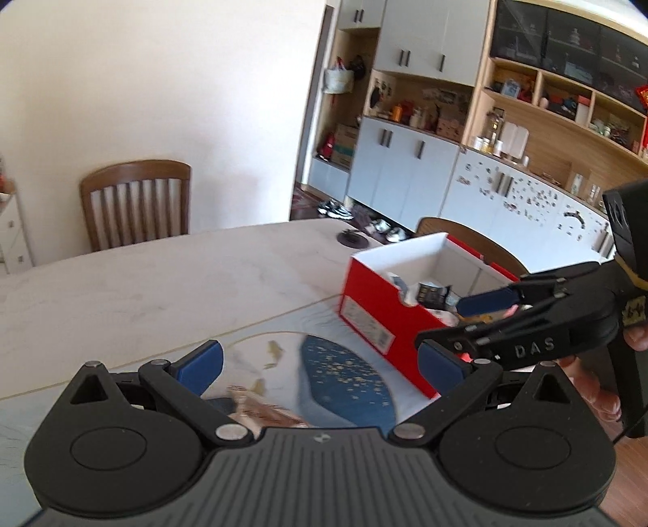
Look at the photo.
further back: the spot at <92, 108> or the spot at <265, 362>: The spot at <92, 108>.
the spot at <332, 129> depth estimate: 291.4 centimetres.
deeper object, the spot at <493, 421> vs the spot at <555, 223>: The spot at <555, 223>.
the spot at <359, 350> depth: 41.9 centimetres.
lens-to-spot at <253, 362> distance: 36.5 centimetres.
